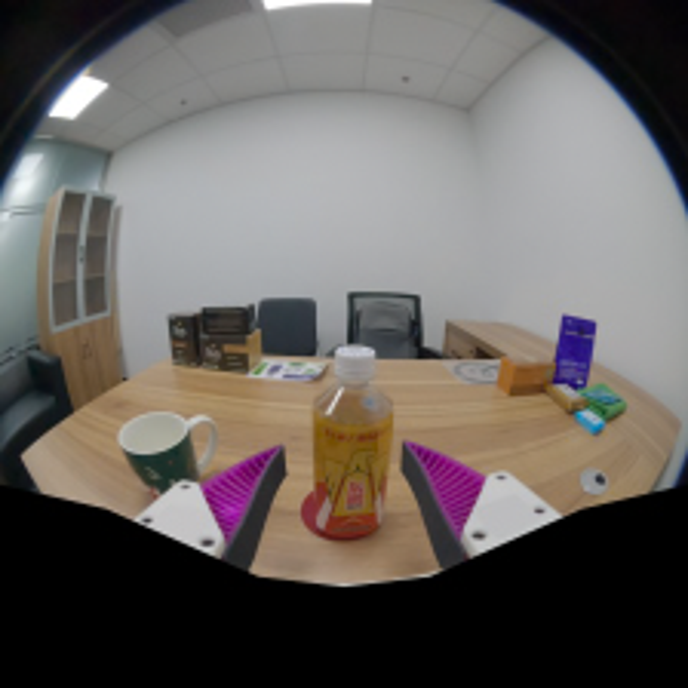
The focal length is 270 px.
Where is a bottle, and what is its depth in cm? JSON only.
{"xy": [351, 440], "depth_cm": 16.7}
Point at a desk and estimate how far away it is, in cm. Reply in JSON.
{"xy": [492, 416], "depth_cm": 44.4}
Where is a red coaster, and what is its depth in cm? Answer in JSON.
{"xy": [308, 514], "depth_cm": 22.9}
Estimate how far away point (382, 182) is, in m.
1.623
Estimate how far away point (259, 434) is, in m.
0.386
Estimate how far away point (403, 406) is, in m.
0.496
